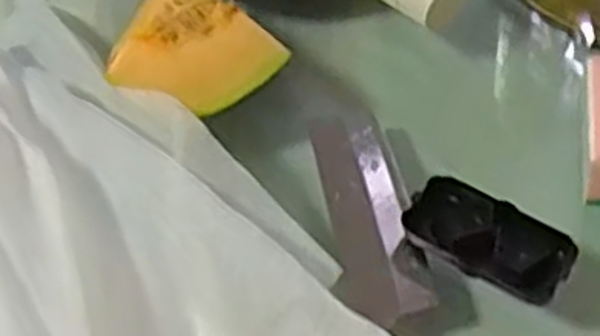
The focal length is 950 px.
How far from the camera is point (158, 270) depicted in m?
0.611

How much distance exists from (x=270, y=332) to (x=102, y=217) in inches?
5.49

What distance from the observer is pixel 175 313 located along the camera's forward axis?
595 mm

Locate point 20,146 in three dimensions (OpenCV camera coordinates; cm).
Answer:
(-18.3, -1.4, 67.1)

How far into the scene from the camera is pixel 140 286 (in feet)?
1.985

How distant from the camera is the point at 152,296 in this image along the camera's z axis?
1.972 feet

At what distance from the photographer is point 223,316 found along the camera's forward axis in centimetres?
58.8

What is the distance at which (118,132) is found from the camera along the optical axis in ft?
2.274

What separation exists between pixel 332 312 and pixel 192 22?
0.239 metres

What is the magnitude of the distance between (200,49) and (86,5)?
20.1 centimetres

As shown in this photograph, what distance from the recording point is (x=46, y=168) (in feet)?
2.166

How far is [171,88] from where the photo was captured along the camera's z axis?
0.680 meters

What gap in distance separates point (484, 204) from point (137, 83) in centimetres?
25.7

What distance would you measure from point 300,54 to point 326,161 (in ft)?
0.475

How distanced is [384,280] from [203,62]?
0.200 metres

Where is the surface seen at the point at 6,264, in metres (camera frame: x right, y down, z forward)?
(-0.172, 0.058, 0.602)

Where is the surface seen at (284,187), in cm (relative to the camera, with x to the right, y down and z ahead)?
(-1.0, 1.4, 69.6)

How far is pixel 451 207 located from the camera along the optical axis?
0.629 metres
